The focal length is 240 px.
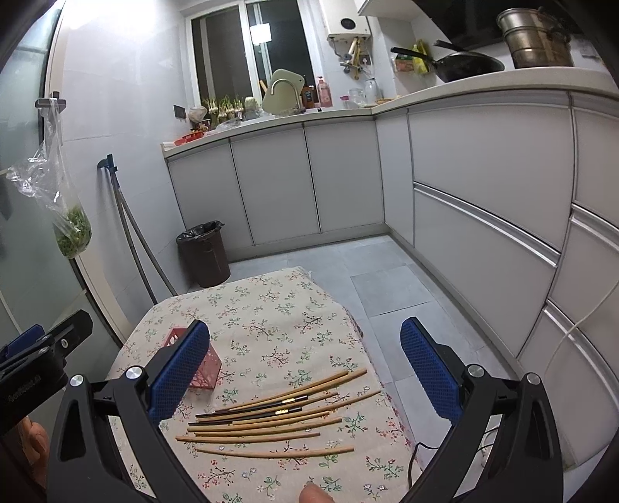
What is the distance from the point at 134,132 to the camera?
808mm

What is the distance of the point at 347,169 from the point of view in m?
1.259

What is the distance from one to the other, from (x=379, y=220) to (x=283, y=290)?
997 mm

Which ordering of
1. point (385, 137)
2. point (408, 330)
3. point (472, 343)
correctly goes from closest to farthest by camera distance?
point (408, 330), point (472, 343), point (385, 137)

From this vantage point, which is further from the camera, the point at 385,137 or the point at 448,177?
the point at 385,137

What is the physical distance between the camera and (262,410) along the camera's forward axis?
32.2 cm

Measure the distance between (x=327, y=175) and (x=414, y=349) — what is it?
4.180 feet

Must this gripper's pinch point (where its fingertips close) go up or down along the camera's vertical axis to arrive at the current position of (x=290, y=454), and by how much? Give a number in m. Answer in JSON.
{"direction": "down", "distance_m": 0.242}

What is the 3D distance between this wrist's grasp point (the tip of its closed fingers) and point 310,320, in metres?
0.387

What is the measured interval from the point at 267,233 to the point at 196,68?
5.398ft

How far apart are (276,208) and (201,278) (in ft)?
1.899

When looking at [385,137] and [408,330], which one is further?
[385,137]

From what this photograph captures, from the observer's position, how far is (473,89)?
1.230 feet

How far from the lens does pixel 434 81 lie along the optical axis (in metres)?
1.101

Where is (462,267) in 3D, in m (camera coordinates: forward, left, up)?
(0.686, -0.539, -0.038)

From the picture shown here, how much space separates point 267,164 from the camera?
3.993ft

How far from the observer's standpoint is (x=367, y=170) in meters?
1.268

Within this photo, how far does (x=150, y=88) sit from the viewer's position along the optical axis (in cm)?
89.6

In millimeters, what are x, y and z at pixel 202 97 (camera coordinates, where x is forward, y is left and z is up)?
(1550, 866, 1338)

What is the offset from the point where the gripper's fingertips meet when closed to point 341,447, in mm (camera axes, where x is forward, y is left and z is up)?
(118, -48, -229)

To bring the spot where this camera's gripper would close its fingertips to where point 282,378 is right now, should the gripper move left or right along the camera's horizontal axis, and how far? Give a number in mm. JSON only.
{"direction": "left", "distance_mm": 41}

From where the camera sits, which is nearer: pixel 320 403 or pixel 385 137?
pixel 320 403

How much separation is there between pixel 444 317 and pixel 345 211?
2.755ft

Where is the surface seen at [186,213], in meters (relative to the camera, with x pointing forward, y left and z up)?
(1.296, 0.718, 0.254)

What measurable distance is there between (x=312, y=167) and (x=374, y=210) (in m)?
0.452

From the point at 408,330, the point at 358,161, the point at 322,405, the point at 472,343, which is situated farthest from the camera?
the point at 358,161

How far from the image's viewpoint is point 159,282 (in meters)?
0.967
